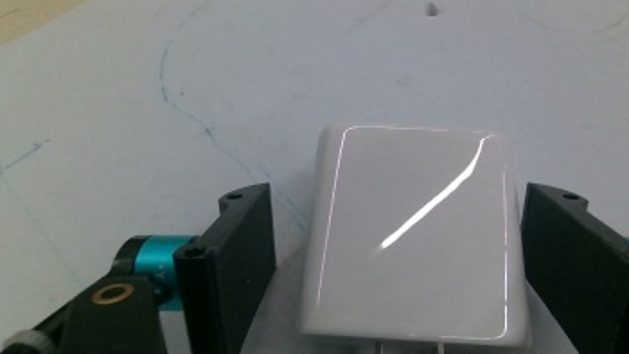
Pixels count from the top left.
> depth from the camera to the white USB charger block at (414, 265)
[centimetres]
7.3
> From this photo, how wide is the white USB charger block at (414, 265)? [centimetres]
4.1
